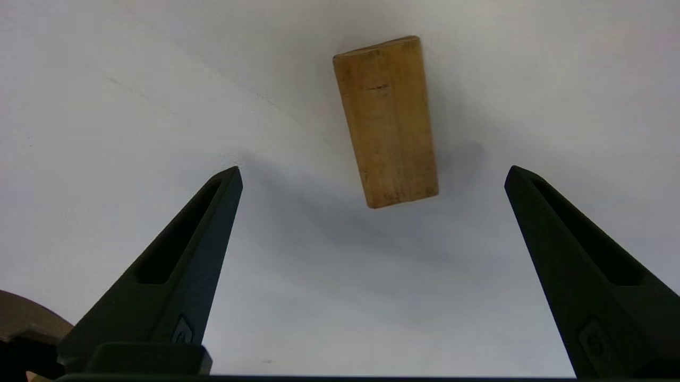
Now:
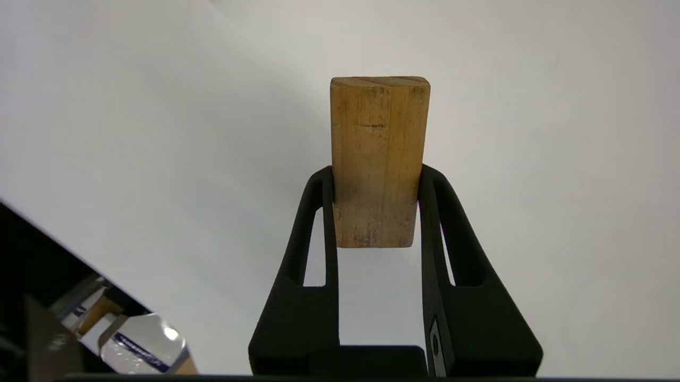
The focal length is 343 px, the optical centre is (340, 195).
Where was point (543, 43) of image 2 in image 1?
out of view
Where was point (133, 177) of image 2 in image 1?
out of view
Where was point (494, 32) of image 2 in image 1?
out of view
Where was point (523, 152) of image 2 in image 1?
out of view
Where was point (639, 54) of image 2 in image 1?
out of view
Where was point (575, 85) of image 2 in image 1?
out of view
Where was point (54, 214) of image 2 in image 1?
out of view
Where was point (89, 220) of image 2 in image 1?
out of view
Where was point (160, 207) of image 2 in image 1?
out of view
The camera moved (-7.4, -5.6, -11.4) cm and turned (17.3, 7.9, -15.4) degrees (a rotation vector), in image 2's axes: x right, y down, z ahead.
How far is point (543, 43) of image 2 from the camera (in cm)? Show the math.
In image 1: out of view, so can't triangulate
Depth ≈ 26.1 cm
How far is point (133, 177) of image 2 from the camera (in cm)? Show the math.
In image 1: out of view, so can't triangulate
Depth ≈ 26.1 cm
